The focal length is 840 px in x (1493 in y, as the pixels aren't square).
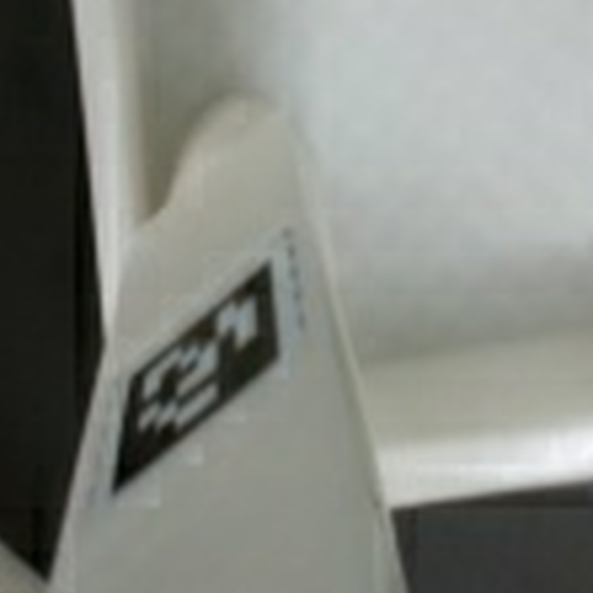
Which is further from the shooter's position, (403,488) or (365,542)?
(403,488)

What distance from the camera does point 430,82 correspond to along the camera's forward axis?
0.576 ft

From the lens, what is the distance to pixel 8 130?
17.2 centimetres

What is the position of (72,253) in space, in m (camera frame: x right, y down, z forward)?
(-0.048, -0.005, 0.177)

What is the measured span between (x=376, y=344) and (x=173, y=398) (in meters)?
0.093

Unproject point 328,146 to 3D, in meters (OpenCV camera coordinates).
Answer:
(0.007, -0.018, 0.176)

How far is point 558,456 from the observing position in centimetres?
17.1

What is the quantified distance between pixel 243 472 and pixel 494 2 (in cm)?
11.3

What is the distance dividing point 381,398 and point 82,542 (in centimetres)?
10.1

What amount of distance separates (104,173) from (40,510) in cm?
5.9

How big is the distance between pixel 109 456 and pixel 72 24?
0.287ft

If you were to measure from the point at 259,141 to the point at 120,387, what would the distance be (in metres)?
0.046

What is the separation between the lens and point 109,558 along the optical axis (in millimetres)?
81

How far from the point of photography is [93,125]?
151mm

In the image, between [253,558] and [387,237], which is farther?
[387,237]

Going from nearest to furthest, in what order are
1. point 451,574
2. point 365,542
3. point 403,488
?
point 365,542, point 403,488, point 451,574

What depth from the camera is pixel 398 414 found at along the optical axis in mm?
175

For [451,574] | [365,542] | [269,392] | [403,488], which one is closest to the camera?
[365,542]

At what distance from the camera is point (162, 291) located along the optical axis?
123 millimetres

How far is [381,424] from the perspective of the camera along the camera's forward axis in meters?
0.173

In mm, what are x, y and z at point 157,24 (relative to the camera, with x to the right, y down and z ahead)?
(-28, -31, 169)

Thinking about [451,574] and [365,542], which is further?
[451,574]

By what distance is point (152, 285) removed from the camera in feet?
0.416
